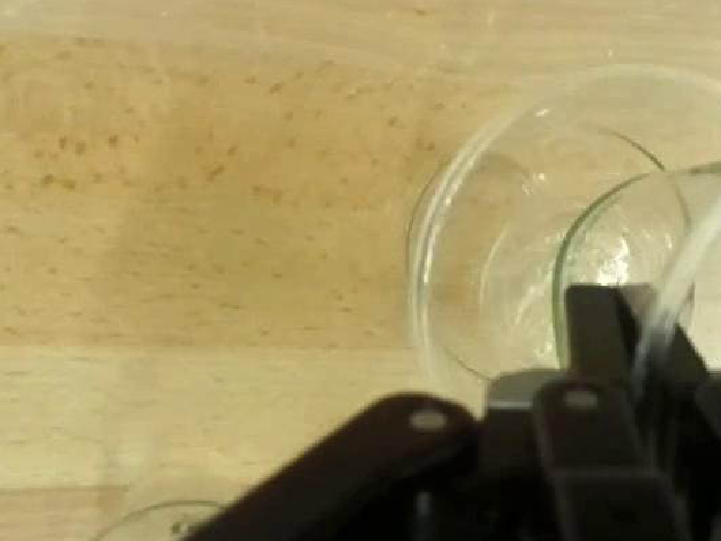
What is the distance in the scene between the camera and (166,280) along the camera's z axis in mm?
301

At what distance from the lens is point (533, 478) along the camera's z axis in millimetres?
121

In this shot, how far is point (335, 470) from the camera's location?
0.115 metres

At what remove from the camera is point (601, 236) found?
0.318 meters

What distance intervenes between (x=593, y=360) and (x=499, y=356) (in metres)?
0.175

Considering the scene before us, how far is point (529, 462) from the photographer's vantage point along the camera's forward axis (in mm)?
123

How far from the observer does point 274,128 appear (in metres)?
0.298

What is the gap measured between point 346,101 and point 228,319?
7.4cm

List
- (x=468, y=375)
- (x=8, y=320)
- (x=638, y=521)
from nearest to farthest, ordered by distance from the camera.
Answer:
(x=638, y=521), (x=8, y=320), (x=468, y=375)

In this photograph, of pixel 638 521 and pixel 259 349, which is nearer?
pixel 638 521

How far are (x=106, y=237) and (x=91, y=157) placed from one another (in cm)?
2.3

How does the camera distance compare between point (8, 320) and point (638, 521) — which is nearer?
point (638, 521)

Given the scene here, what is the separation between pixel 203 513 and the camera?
31.3 centimetres

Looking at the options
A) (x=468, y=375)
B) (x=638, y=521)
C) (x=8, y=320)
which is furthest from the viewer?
(x=468, y=375)

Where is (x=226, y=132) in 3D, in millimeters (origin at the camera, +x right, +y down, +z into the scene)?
(-38, -40, 297)

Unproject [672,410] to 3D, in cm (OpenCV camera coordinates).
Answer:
(4.5, 2.0, 13.9)

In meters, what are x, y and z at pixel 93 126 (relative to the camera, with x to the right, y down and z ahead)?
(-0.074, -0.040, 0.291)

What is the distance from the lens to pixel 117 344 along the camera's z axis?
0.988 ft

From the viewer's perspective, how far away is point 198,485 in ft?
1.020

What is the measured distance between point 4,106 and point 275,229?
0.264 ft

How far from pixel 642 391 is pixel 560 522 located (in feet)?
0.158

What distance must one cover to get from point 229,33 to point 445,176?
0.248 ft

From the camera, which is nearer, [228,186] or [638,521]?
[638,521]
